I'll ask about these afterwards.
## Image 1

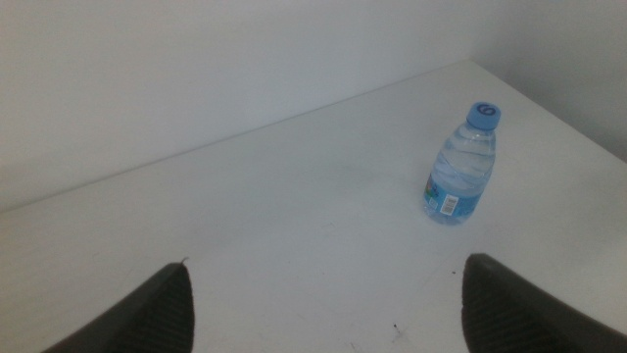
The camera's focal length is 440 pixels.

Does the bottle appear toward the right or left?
right
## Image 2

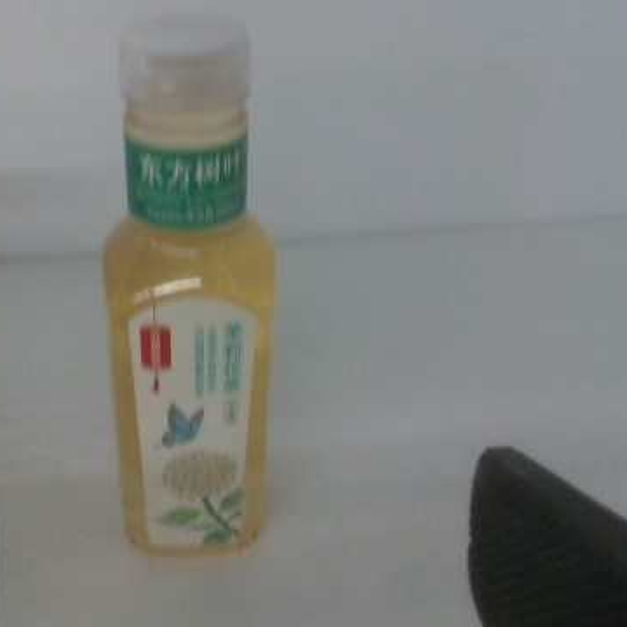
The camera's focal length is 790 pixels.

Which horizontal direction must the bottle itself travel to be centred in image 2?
right
